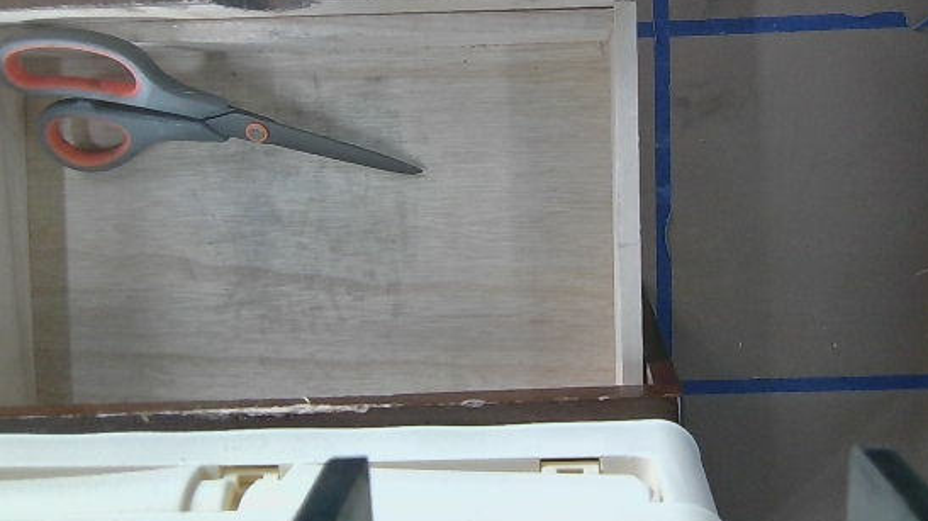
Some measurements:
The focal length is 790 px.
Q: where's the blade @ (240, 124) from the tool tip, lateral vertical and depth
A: Left: 16.1 centimetres, up: 6.3 centimetres and forward: 22.3 centimetres.
